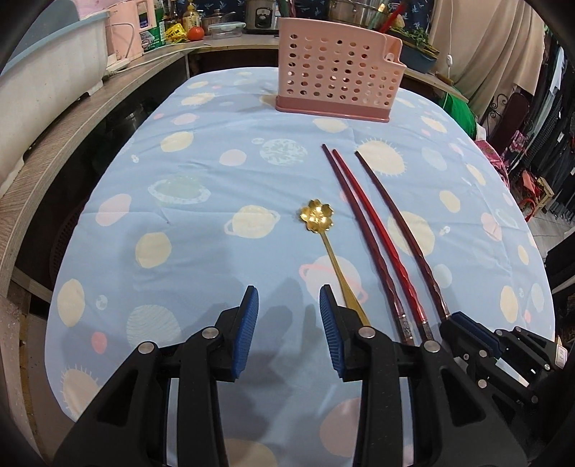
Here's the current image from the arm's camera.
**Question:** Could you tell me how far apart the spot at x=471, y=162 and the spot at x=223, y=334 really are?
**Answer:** 0.441 m

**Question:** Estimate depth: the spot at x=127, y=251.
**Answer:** 0.157 m

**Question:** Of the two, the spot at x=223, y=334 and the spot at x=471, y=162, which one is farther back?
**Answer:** the spot at x=471, y=162

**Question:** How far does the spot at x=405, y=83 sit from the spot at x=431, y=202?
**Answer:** 0.805 m

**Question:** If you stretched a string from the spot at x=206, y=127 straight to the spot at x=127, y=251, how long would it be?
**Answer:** 0.190 m

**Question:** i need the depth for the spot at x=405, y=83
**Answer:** 0.662 m

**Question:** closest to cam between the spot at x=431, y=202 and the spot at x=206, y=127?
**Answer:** the spot at x=431, y=202

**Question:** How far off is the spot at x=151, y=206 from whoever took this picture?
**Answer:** 0.184 m

